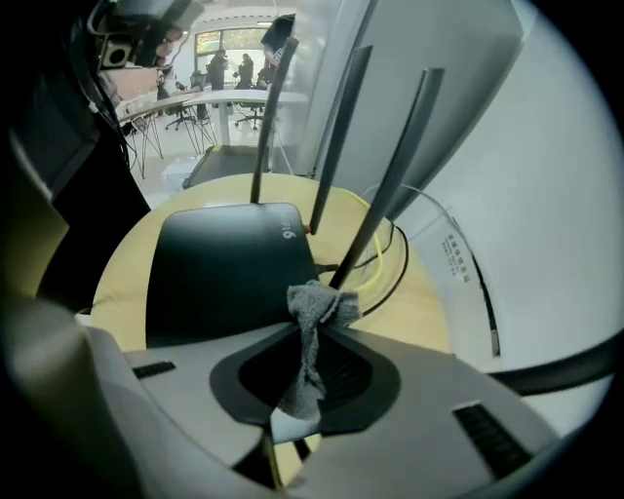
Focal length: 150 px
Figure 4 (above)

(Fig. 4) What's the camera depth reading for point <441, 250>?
approx. 26 centimetres
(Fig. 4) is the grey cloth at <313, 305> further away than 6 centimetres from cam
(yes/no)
yes
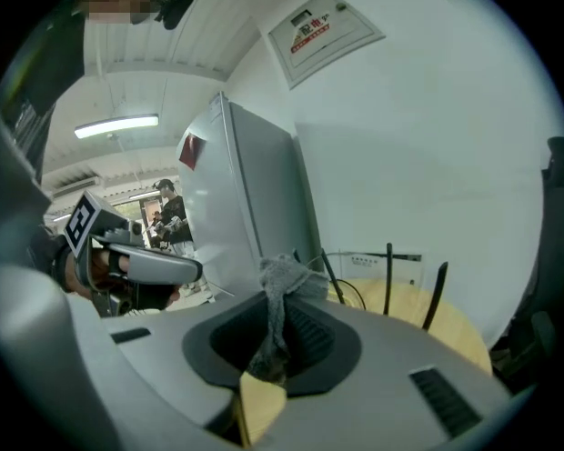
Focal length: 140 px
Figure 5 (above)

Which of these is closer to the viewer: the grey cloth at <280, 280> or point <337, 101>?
the grey cloth at <280, 280>
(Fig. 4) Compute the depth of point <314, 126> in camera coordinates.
approx. 26 centimetres
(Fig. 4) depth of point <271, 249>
approx. 15 centimetres
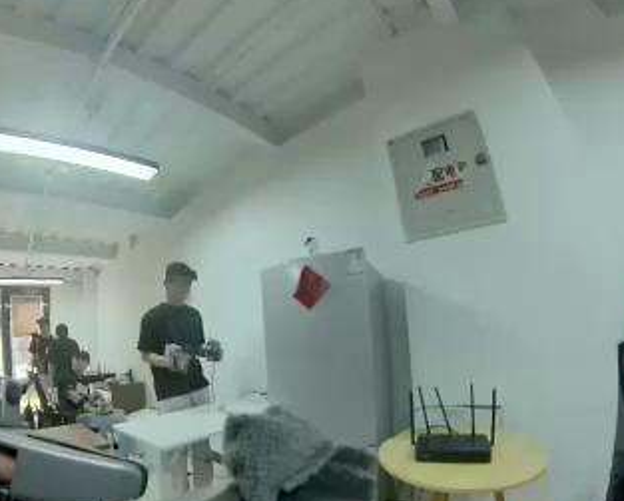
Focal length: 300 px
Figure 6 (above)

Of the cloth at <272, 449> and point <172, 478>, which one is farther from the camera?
point <172, 478>
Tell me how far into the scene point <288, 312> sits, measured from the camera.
approx. 140 centimetres
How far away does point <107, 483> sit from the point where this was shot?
approx. 11 centimetres
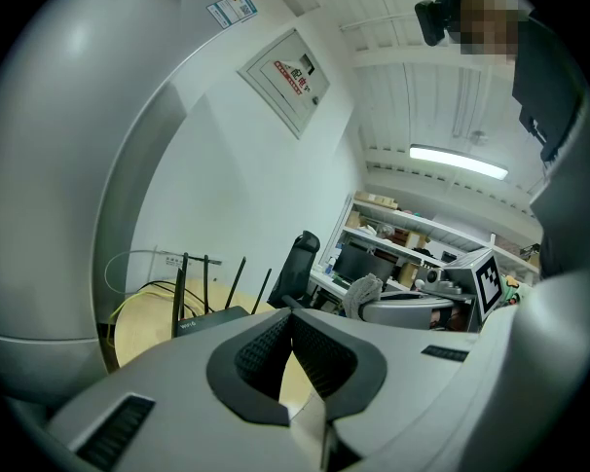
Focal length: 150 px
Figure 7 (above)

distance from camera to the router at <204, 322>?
approx. 33 centimetres
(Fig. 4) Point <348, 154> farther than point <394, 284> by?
approx. 12 centimetres
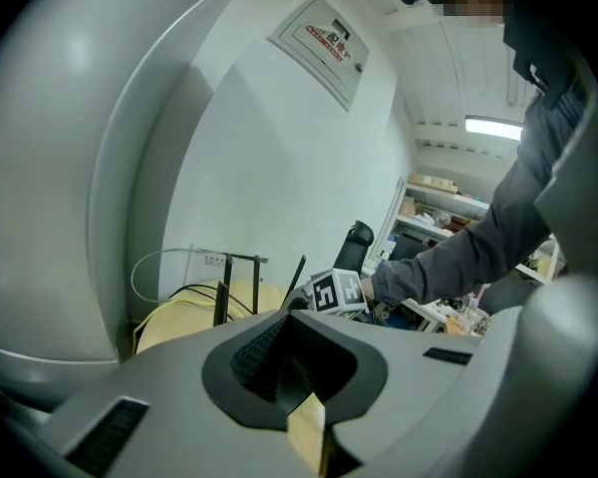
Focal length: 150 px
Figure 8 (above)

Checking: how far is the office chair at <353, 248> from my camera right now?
approx. 124 centimetres
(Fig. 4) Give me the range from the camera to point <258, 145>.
approx. 13 centimetres
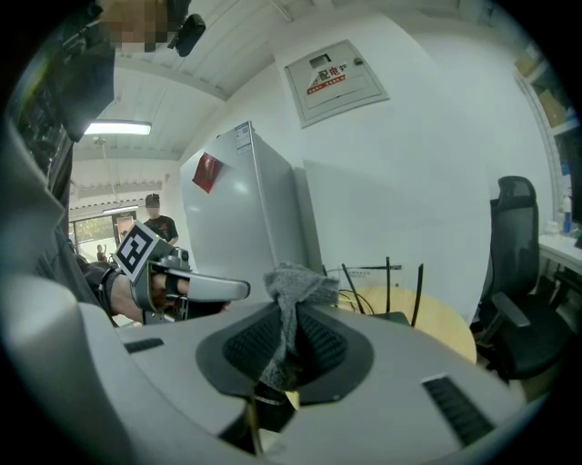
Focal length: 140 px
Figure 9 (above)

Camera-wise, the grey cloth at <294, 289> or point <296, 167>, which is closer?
the grey cloth at <294, 289>
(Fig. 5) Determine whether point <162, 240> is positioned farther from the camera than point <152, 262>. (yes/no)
yes
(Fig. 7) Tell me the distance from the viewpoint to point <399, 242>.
approx. 221 centimetres
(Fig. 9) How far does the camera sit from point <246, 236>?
approx. 53 centimetres
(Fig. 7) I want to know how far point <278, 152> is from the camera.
approx. 73 centimetres
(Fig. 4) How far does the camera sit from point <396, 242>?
approx. 28 centimetres
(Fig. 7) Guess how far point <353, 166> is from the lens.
approx. 207 centimetres
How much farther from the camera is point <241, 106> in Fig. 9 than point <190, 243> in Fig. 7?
63 centimetres
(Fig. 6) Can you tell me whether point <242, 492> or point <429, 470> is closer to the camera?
point <242, 492>
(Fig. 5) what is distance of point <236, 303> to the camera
approx. 8 centimetres
